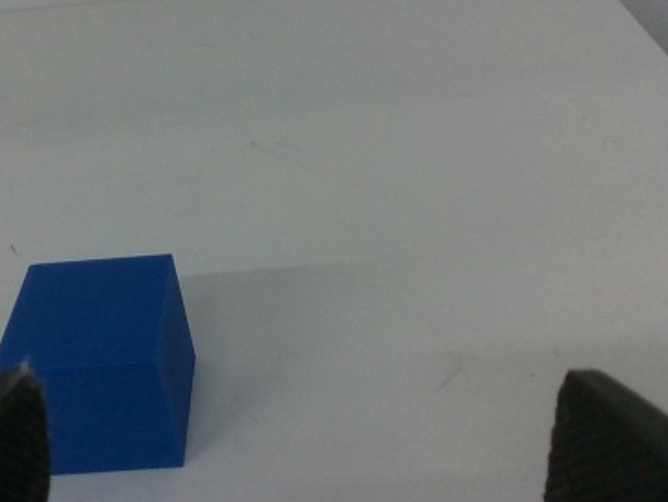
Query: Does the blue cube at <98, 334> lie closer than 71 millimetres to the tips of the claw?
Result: no
